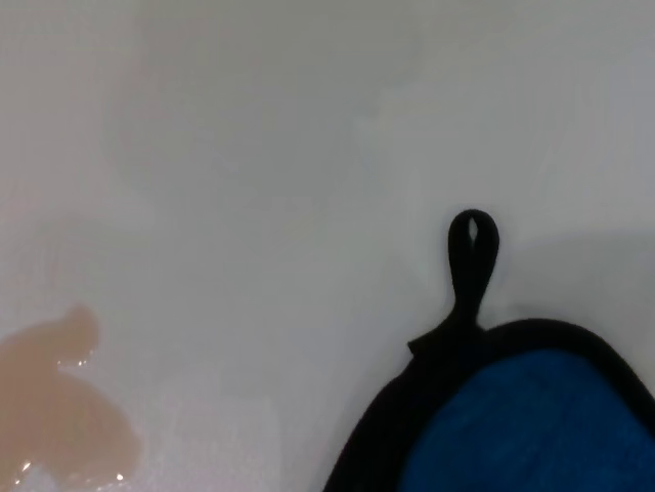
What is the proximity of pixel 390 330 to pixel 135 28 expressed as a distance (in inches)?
5.43

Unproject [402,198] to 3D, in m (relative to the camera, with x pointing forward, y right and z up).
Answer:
(0.205, 0.023, 0.016)

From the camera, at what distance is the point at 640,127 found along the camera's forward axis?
8.37 inches

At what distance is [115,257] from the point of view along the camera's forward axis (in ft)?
0.653

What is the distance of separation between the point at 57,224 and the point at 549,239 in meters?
0.159

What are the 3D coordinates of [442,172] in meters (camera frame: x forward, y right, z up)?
(0.208, 0.036, 0.025)

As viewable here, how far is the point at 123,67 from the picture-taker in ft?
0.711

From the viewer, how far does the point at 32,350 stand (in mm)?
191

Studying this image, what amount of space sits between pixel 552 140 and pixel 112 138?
0.486 ft

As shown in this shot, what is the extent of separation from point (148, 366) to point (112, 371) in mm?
11

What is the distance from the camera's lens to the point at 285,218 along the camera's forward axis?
0.203 metres

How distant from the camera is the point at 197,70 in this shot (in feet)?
0.711

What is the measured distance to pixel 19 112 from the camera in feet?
0.695

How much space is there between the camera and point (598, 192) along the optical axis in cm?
20.6

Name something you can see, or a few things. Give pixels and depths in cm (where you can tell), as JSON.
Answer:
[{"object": "stains", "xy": [55, 410], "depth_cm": 18.6}, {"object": "blue rag", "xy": [512, 432]}]
